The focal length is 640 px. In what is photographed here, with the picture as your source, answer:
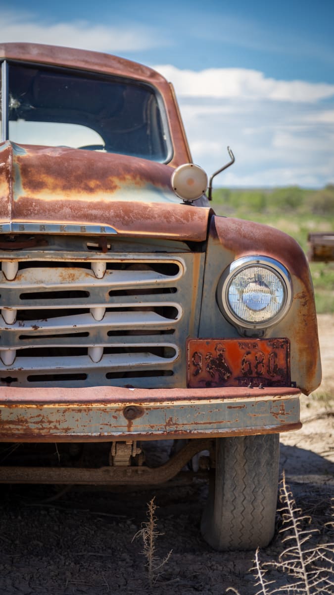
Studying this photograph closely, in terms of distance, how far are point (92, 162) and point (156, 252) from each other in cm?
79

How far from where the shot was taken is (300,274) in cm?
254

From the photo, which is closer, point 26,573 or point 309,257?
point 26,573

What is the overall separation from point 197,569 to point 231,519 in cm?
25

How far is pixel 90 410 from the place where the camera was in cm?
220

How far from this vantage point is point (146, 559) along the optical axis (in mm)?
2748

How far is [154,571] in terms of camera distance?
2.61m

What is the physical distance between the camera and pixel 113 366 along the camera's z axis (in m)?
2.40

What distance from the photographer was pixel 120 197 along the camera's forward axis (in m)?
2.83

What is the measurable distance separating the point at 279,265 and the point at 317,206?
168ft

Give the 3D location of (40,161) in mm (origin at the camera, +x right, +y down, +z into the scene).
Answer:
(-566, -606, 2836)

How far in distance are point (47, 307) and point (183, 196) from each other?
863 mm

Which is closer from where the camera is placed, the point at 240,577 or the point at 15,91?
the point at 240,577

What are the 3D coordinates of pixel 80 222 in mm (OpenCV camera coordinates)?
(-330, -286, 2422)

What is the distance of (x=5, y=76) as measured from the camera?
369cm

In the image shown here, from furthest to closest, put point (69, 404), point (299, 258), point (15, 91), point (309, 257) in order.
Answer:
point (309, 257), point (15, 91), point (299, 258), point (69, 404)

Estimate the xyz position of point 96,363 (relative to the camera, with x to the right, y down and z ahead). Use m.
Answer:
(-0.27, 0.25, 2.40)

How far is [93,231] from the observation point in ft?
7.70

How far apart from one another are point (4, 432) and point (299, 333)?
1.19m

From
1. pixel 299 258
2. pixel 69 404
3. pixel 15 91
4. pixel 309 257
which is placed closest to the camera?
pixel 69 404

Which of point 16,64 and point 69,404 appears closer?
point 69,404

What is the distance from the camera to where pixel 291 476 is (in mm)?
3812

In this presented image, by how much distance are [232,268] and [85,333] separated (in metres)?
0.62
